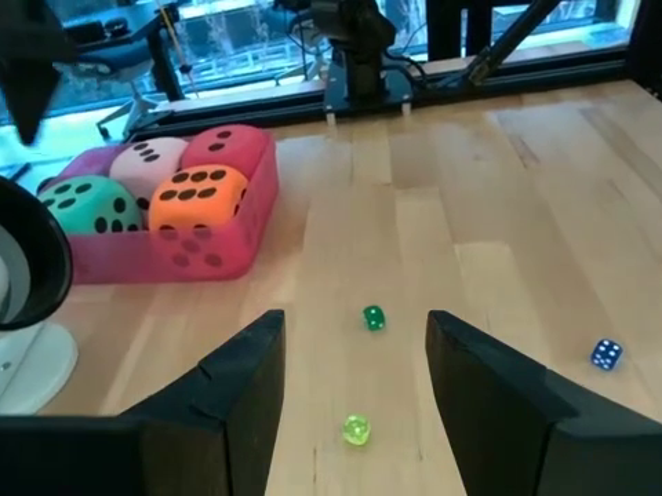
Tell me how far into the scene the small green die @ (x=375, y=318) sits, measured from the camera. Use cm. 35.3 centimeters
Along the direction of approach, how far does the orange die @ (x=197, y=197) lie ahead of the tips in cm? 29.8 centimeters
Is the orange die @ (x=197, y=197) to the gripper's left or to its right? left
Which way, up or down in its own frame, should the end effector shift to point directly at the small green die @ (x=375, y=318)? down
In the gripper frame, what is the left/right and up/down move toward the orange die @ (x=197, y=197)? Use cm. left by 11.3 centimeters, then down by 3.6 centimeters
